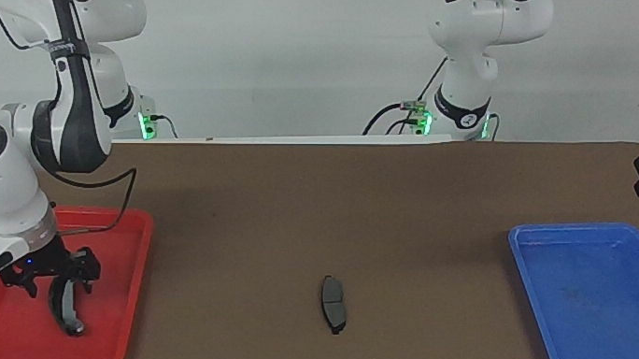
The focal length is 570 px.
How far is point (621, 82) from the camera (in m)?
1.942
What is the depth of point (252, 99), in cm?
193.5
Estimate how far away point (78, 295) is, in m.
0.998
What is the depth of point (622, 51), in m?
1.835
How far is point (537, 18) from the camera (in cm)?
111.9
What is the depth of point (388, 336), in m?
0.979
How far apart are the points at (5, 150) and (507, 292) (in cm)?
83.4
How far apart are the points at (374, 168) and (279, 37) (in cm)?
74.4
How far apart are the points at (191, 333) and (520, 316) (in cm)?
57.2
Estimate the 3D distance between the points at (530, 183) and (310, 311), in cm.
55.3
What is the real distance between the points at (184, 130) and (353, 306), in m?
1.227
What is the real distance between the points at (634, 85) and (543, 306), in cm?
136.1
